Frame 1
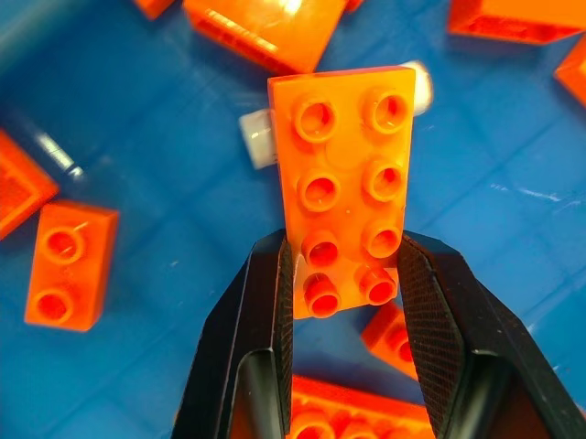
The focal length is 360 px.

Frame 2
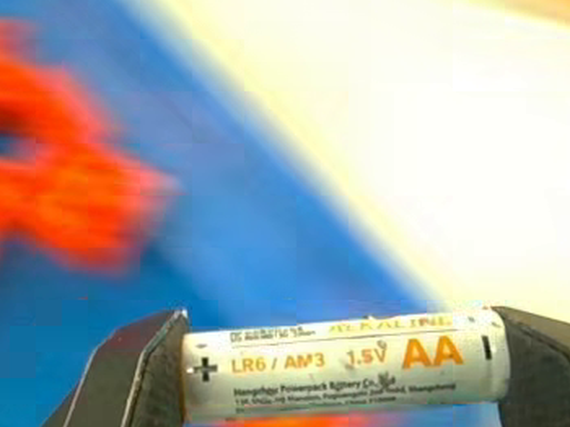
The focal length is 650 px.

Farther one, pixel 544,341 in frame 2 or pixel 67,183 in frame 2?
The farther one is pixel 67,183 in frame 2.

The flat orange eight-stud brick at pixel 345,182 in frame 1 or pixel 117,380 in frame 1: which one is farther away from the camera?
That would be pixel 117,380 in frame 1.

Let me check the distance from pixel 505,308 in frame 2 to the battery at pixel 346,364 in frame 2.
They're about 0.026 m apart.

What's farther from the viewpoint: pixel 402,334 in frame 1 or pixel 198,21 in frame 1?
It would be pixel 402,334 in frame 1.

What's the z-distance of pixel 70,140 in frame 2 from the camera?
Its depth is about 0.211 m.

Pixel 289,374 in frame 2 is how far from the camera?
Around 0.091 m.

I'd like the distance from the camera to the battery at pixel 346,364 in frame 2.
Roughly 0.092 m.

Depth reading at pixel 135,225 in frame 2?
Around 0.204 m.

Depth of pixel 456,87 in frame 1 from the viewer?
Somewhere near 0.109 m.

